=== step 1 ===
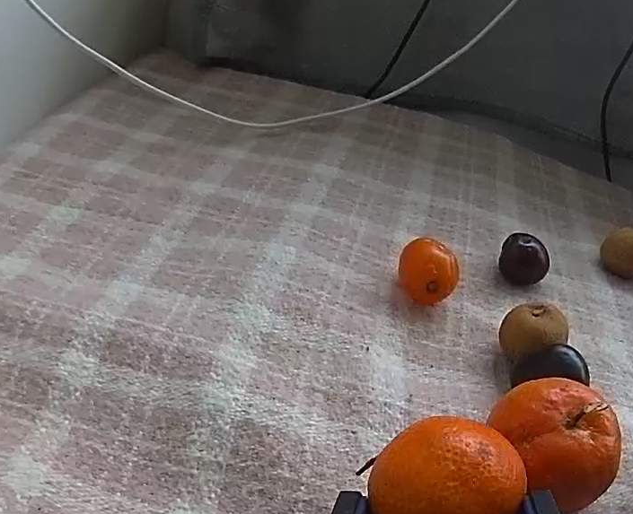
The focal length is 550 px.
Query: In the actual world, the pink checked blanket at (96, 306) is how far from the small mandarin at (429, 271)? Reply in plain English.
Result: About 12.0 cm.
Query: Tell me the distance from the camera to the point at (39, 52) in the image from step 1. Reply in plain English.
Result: The depth is 26.1 cm.
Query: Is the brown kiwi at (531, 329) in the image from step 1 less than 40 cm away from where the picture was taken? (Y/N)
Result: Y
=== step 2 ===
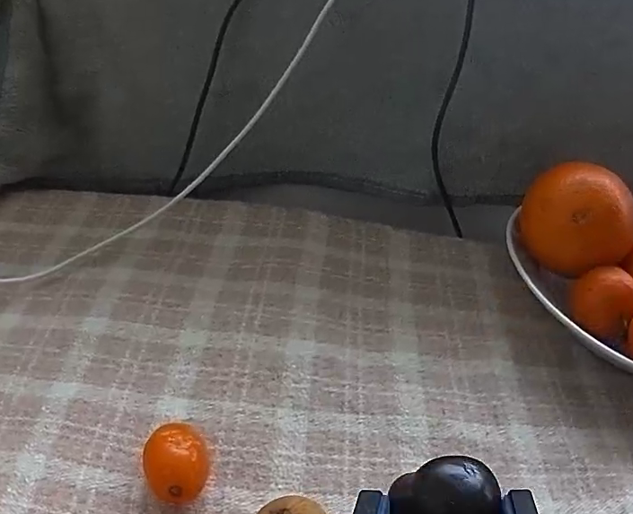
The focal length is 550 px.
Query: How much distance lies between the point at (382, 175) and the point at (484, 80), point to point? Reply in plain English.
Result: About 8.5 cm.
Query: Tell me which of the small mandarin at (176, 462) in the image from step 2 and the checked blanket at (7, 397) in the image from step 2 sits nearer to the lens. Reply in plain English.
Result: The small mandarin is nearer the lens.
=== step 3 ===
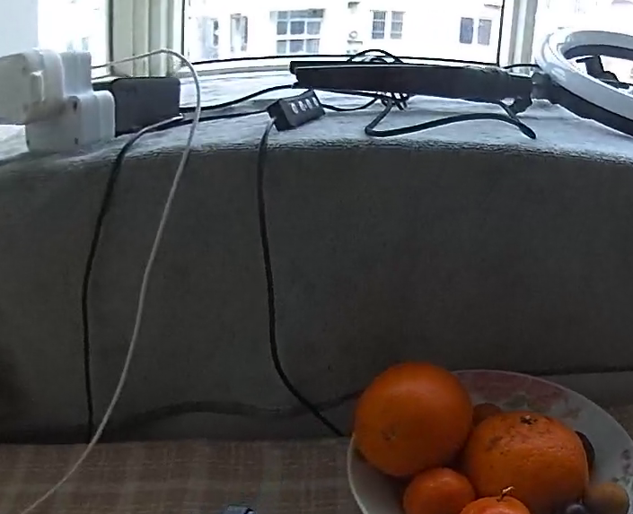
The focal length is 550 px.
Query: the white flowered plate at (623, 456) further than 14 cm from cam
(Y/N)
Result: Y
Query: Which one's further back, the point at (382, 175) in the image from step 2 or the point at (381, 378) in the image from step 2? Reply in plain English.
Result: My answer is the point at (382, 175) in the image from step 2.
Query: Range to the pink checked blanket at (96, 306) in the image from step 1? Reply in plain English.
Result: Approximately 17.9 cm.
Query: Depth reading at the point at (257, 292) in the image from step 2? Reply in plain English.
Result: Maybe 26.7 cm.
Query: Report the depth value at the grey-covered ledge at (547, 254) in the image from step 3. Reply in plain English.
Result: Depth: 34.0 cm.
